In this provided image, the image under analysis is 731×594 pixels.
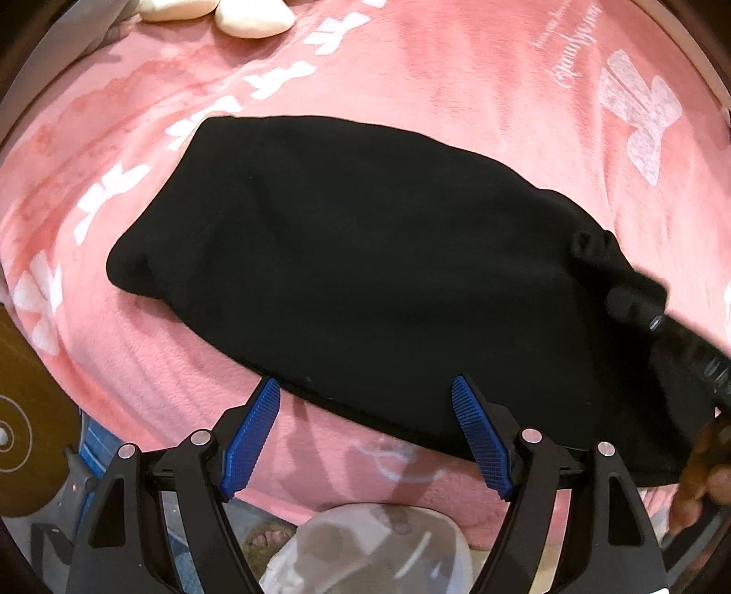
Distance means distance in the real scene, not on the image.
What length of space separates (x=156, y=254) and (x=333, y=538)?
192mm

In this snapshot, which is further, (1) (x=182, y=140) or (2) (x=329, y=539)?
(1) (x=182, y=140)

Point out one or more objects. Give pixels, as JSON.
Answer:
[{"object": "pink blanket", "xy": [457, 68]}]

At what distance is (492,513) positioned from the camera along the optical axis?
0.433ft

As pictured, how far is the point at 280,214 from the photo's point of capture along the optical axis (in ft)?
0.500

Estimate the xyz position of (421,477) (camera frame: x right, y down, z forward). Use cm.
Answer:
(3.0, 9.5, 13.6)

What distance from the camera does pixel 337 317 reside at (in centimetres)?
13.9

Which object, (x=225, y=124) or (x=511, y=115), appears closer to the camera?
(x=225, y=124)

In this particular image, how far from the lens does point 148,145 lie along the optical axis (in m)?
0.223

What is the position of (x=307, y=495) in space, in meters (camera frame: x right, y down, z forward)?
(-0.039, 0.123, 0.153)

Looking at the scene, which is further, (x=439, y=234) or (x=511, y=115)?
(x=511, y=115)

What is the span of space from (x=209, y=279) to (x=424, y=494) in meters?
0.170

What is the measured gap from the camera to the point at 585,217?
0.628ft

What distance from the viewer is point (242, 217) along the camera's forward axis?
149 mm

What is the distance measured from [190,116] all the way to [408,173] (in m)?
0.332

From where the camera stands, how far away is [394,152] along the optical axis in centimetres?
17.4

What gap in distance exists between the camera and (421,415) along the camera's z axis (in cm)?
12.5

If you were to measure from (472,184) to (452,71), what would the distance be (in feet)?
0.953
